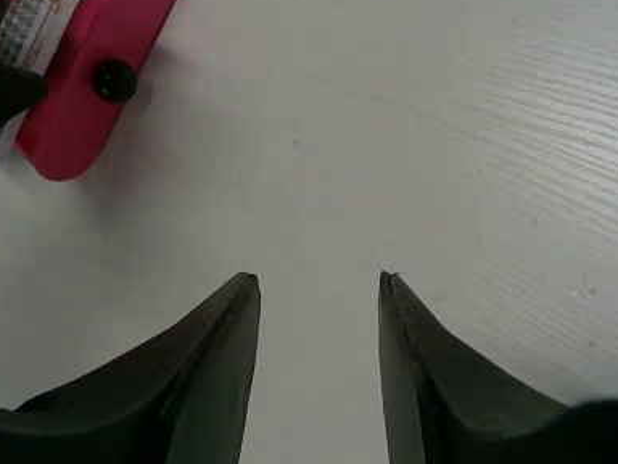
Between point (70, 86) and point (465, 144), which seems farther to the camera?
point (70, 86)

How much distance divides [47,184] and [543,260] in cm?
40.7

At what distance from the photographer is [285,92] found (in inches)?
15.35

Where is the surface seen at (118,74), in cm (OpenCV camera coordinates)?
(-13.0, -10.8, 43.6)

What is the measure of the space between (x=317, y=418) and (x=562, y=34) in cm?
24.0

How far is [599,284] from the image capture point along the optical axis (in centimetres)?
27.6

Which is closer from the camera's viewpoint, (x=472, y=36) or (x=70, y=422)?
(x=70, y=422)

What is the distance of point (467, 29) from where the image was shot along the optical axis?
12.72 inches

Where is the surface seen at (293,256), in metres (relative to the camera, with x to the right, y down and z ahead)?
(-0.009, 0.015, 0.377)

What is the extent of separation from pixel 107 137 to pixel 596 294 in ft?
1.182

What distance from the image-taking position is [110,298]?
1.549 feet

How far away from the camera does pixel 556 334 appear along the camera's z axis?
0.286m

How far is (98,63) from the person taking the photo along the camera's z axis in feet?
1.440

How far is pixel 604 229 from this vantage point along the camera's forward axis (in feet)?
0.909

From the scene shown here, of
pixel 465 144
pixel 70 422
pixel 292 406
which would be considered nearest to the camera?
pixel 70 422

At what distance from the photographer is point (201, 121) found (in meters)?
0.431

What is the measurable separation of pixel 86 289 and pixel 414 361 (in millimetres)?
439

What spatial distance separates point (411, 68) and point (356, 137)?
4.9 cm

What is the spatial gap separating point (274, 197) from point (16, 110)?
6.13 inches

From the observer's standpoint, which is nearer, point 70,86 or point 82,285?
point 70,86

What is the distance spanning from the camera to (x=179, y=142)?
0.442 metres

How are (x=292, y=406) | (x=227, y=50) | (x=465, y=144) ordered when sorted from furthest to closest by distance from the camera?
(x=227, y=50) → (x=292, y=406) → (x=465, y=144)

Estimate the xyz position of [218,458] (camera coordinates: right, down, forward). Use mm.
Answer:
(-15, 38, 107)
